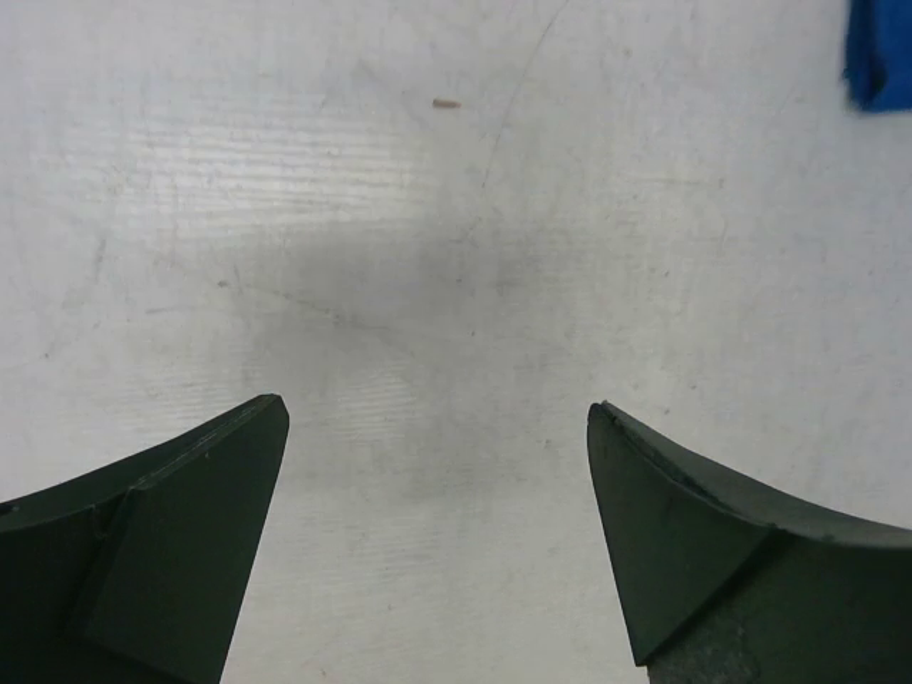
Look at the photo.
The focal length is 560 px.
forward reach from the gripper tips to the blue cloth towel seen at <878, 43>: 21.7cm
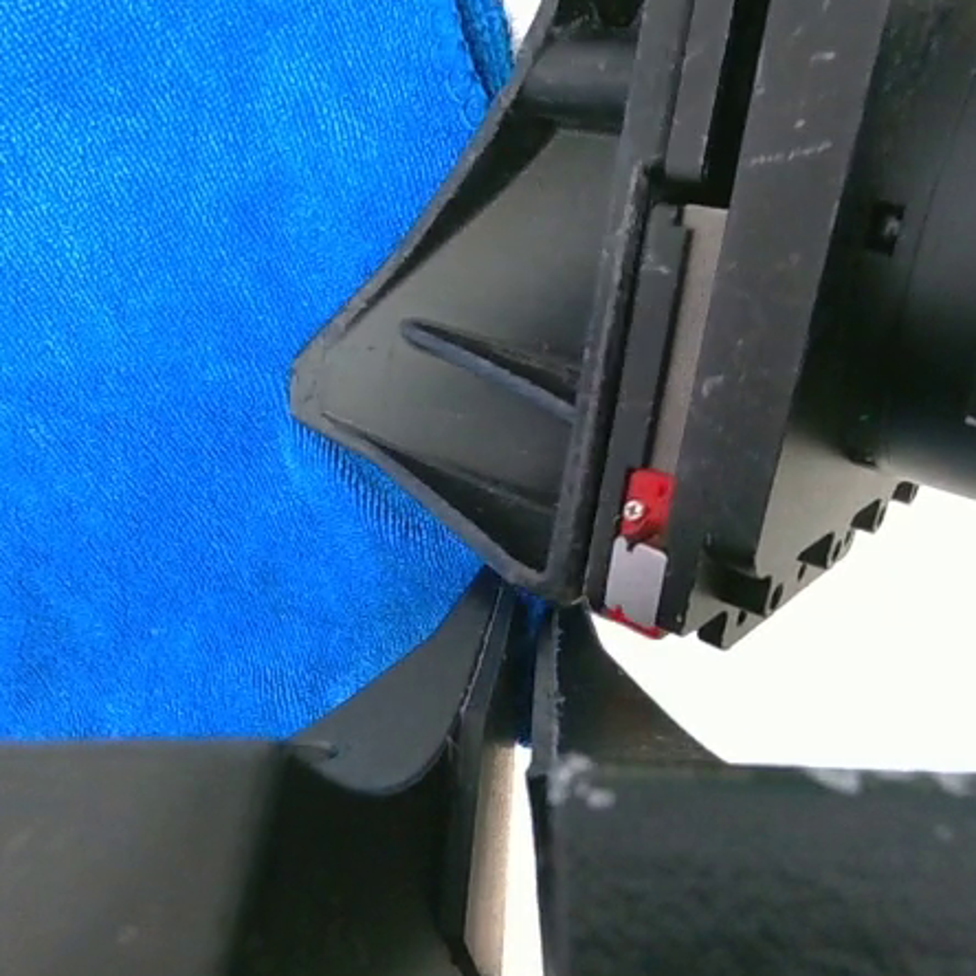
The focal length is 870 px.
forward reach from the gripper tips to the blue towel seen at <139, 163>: 5.5cm
